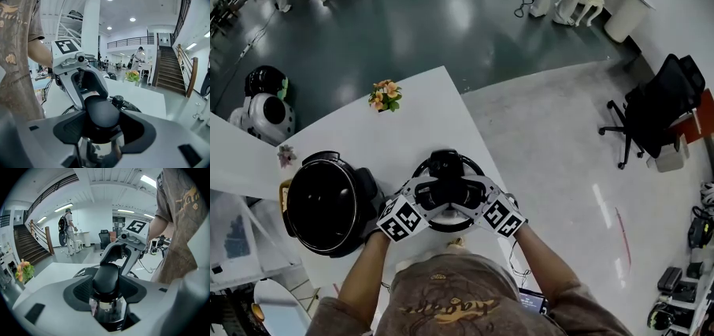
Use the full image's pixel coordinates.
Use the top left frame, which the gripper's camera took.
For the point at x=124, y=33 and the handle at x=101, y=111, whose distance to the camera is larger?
point at x=124, y=33
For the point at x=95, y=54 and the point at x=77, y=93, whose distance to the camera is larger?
point at x=95, y=54
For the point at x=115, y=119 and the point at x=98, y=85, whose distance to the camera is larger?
point at x=98, y=85
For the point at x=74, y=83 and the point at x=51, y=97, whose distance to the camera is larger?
point at x=51, y=97
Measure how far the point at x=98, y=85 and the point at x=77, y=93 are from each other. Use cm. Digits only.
6.1
